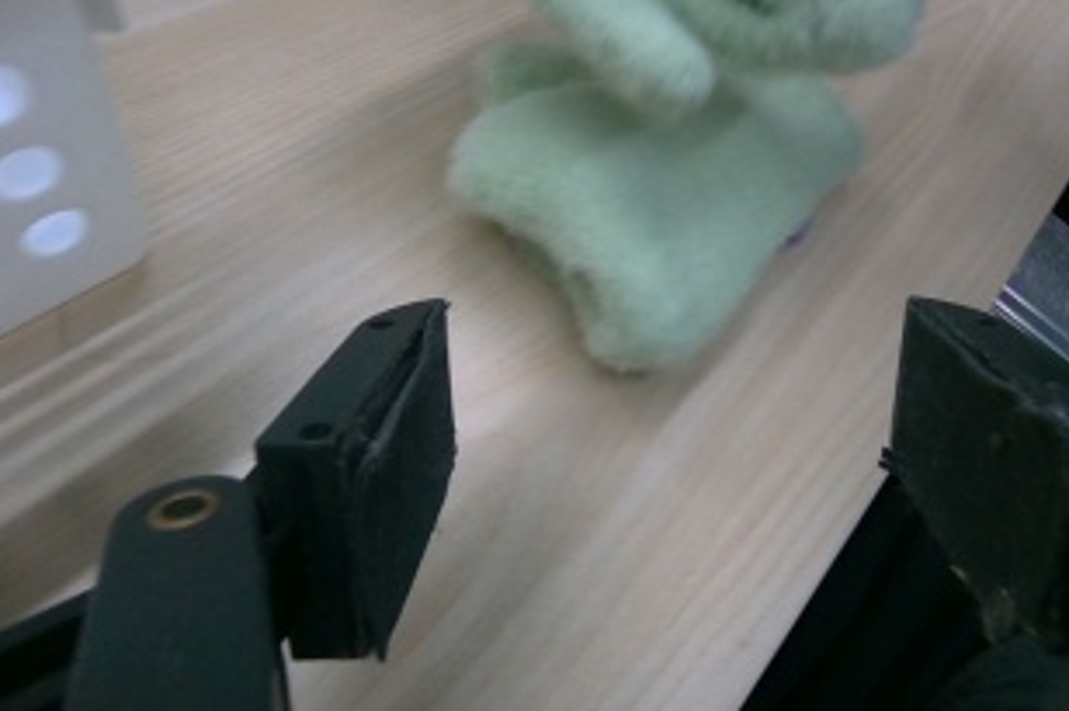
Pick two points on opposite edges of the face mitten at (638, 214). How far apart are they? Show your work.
True span ≈ 7.6 cm
Opposite edges: (457, 196), (792, 231)
Span in the image = √((792 - 457)² + (231 - 196)²) = 337 px
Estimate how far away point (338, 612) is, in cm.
6.8
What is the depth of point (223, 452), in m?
0.129
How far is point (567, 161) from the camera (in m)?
0.149
